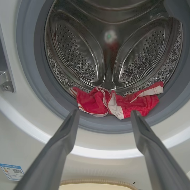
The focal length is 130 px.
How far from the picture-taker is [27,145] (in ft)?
0.97

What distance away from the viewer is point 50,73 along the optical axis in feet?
0.93

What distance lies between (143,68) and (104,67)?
167mm

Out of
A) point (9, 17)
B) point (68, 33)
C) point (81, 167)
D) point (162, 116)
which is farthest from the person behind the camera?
point (68, 33)

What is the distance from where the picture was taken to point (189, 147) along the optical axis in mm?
298

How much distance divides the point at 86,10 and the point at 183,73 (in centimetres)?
37.0

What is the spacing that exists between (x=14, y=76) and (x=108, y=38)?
36.0cm

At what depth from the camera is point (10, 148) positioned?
303 millimetres

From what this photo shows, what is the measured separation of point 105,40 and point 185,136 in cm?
39.8

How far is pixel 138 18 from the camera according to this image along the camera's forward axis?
0.43 metres

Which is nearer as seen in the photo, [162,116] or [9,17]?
[9,17]

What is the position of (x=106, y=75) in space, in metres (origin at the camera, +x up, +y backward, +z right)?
(0.086, -0.570, 0.050)

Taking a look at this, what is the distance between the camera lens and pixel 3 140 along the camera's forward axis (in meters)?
0.29

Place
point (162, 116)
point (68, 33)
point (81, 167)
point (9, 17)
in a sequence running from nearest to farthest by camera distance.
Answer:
point (9, 17) < point (162, 116) < point (81, 167) < point (68, 33)

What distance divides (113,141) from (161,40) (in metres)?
0.41

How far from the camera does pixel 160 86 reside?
0.26 metres

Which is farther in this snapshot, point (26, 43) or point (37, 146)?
point (37, 146)

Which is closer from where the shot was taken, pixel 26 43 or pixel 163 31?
pixel 26 43

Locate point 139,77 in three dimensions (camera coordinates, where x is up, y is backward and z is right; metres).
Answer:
(0.075, -0.559, 0.195)

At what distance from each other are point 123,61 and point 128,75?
73 millimetres

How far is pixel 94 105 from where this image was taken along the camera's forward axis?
0.29 m

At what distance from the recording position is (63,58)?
53.7 cm

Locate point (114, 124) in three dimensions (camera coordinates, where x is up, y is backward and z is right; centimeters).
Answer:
(-6.2, -27.6, 4.1)
